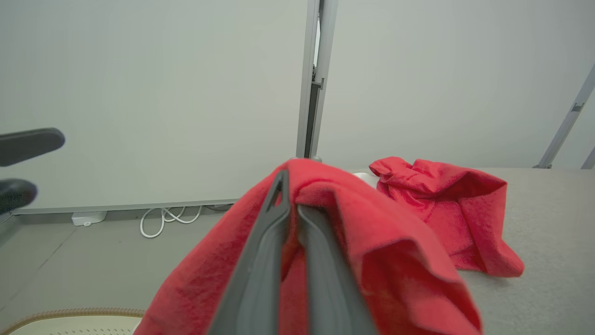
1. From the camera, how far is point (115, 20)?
approx. 512 mm
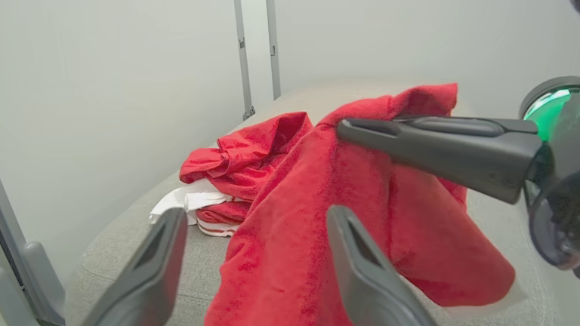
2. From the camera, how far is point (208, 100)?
approx. 1241 mm
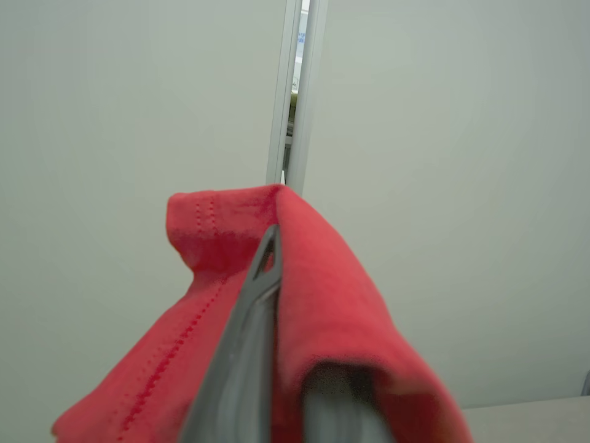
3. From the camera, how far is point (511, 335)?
approx. 811 mm
